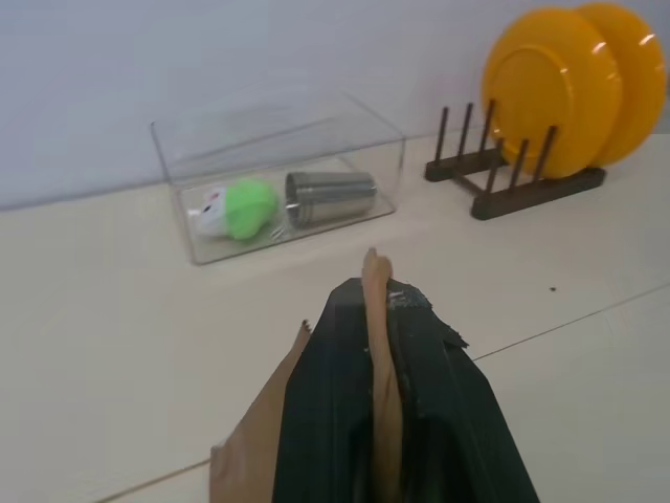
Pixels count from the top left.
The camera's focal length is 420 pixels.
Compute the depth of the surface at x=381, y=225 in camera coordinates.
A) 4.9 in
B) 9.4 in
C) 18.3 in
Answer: C)
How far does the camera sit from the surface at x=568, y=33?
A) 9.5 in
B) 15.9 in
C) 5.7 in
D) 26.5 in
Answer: B)
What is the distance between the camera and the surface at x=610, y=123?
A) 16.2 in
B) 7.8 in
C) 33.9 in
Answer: A)
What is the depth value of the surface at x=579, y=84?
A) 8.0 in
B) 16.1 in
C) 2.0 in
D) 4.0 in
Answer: B)
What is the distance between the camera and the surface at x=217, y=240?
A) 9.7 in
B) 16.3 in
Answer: B)
